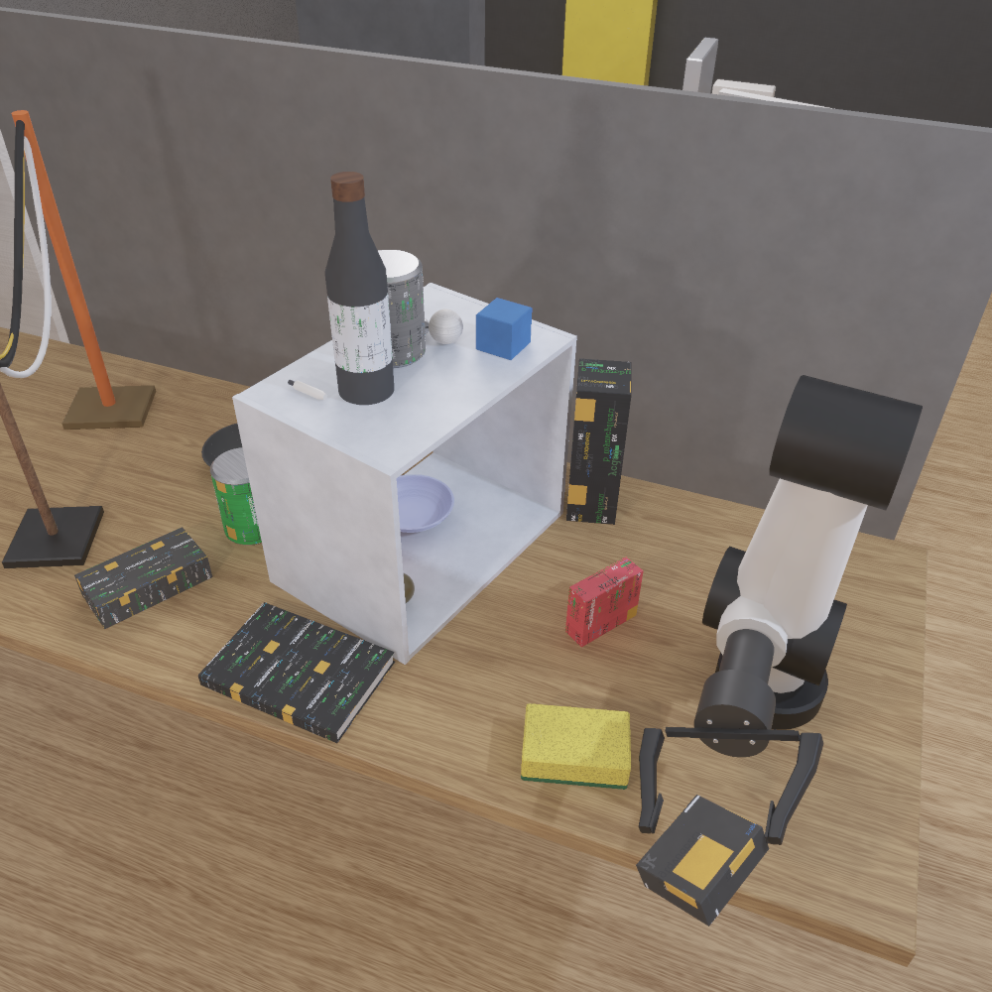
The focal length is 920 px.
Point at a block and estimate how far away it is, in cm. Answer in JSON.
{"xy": [503, 328], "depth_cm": 102.1}
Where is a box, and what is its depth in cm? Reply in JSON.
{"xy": [598, 439], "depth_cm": 116.0}
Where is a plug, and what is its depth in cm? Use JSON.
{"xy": [308, 390], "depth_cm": 97.7}
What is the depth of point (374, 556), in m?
0.973
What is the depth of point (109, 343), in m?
2.004
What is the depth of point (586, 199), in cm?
141.7
